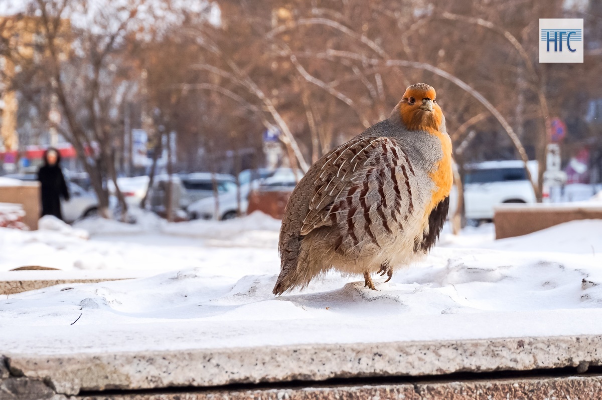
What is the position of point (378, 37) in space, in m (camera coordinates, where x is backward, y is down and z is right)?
(-17.11, -3.86, 1.82)

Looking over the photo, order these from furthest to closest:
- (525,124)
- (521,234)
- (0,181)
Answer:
1. (525,124)
2. (0,181)
3. (521,234)

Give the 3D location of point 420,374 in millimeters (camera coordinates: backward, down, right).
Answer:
(-2615, 631, 431)

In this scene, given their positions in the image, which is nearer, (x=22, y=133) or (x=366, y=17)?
(x=366, y=17)

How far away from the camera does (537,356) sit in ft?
8.70

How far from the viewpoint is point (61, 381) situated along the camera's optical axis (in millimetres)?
2484

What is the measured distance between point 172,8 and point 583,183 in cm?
1430

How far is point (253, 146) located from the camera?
2670cm

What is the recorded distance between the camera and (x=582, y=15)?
427 inches

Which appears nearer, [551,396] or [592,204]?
[551,396]

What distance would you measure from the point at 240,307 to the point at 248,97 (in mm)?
19327

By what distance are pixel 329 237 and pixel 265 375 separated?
106cm

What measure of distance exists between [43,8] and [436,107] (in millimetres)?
16523

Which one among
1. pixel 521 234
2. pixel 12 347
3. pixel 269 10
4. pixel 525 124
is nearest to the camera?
pixel 12 347

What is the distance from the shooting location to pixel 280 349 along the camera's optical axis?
2.52 meters

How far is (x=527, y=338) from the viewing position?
2.65 metres

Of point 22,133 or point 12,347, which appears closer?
point 12,347

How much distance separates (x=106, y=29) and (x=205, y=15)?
101 inches

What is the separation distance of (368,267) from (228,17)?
16.2m

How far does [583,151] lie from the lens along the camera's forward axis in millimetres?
22328

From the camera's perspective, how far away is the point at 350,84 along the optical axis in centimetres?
1911

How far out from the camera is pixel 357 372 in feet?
8.48

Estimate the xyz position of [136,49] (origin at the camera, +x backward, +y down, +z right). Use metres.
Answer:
(-18.70, -3.89, -4.26)
